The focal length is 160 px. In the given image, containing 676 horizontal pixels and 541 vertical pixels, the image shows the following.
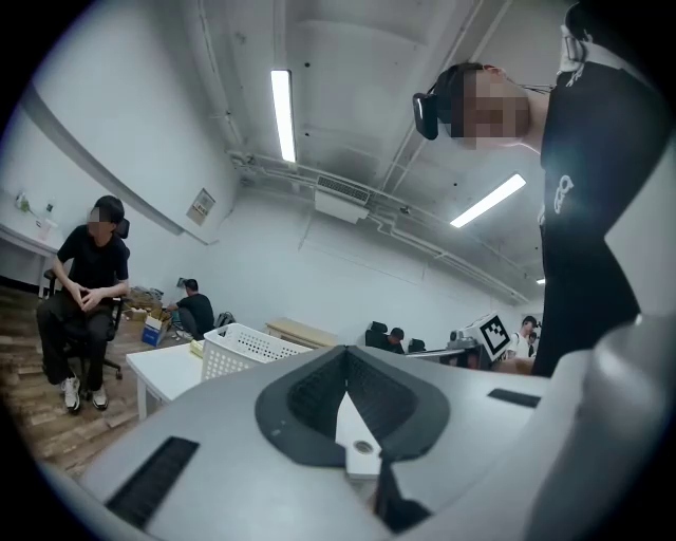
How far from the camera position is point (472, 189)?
7.070 ft

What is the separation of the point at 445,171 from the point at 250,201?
12.634 ft

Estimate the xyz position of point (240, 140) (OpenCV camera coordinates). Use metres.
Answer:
(-1.648, -2.134, 1.920)

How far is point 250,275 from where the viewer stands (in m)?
2.75

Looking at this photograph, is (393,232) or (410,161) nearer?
(410,161)

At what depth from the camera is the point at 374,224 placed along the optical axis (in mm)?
3377

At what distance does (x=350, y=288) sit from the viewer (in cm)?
295.9

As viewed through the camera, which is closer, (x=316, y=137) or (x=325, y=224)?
(x=316, y=137)

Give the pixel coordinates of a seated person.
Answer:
(86, 291)

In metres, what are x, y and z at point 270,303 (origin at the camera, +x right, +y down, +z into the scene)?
(-1.251, 0.612, 2.688)

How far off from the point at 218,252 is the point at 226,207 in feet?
3.26

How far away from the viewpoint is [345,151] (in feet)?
7.43

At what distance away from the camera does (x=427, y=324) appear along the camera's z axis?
117.75 inches

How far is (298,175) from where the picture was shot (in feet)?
8.76

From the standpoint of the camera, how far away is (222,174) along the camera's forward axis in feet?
7.85

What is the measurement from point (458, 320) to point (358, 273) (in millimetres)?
2638

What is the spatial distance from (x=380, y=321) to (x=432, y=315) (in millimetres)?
1209

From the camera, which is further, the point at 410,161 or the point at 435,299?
the point at 435,299
